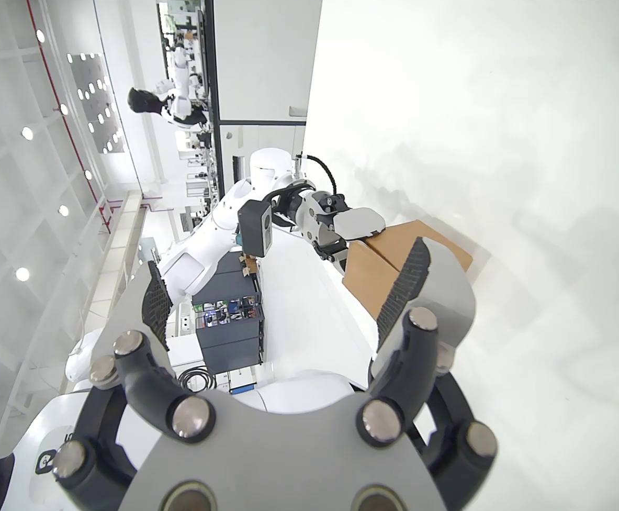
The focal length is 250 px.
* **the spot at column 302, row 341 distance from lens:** 245 cm
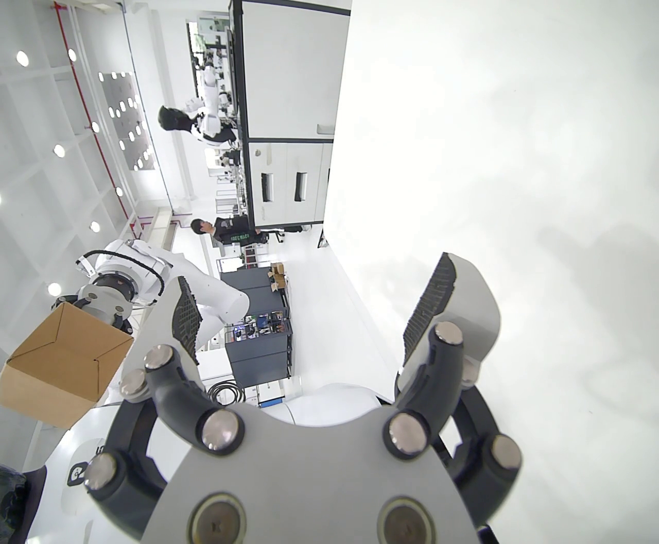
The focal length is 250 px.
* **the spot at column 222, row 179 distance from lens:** 573 cm
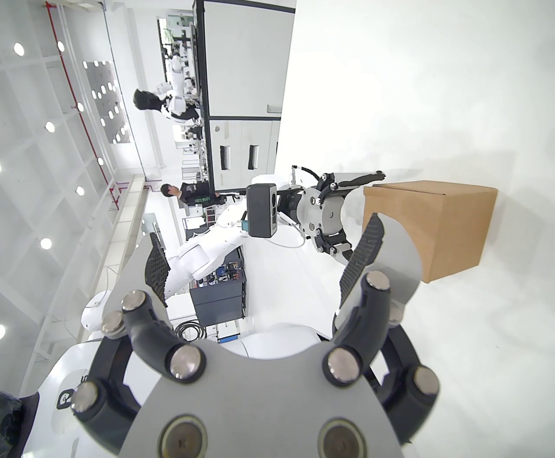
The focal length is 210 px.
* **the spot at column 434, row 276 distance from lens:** 18 cm
